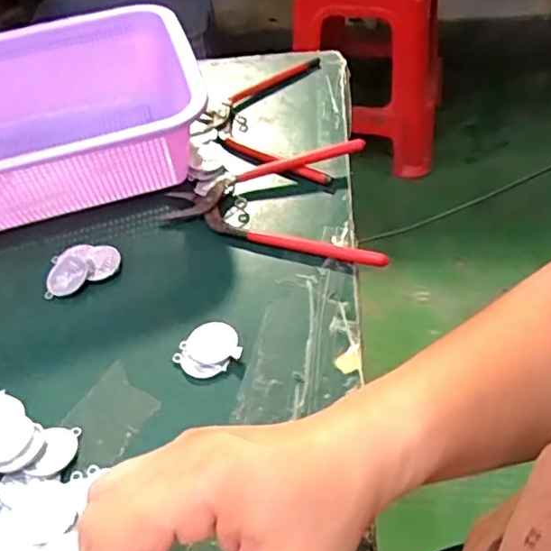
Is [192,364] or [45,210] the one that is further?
[45,210]

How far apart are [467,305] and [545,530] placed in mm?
1173

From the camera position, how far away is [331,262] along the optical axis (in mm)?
399

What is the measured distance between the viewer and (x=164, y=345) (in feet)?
1.208

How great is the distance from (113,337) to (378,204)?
1.300 meters

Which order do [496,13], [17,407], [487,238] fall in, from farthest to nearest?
[496,13] > [487,238] > [17,407]

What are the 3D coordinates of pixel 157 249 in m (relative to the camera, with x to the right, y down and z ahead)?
(-0.082, -0.018, 0.422)

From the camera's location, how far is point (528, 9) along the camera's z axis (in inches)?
87.79

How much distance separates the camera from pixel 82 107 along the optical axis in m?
0.546

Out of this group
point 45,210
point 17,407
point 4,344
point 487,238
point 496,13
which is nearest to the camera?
point 17,407

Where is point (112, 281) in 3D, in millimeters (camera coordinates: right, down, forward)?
(-109, 4, 404)

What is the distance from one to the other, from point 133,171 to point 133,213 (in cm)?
3.1

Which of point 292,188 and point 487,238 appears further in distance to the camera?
point 487,238

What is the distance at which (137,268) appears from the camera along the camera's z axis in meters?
0.413

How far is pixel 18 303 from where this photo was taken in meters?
0.400

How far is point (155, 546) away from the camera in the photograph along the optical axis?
0.641 feet

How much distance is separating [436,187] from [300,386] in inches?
52.66

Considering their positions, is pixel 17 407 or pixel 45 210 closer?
pixel 17 407

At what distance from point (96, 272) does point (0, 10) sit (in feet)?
5.223

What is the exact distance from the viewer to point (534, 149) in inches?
64.37

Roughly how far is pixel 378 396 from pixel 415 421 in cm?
2.1

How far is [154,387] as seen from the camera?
349 millimetres

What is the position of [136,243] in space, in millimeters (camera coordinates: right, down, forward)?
(-98, -22, 427)
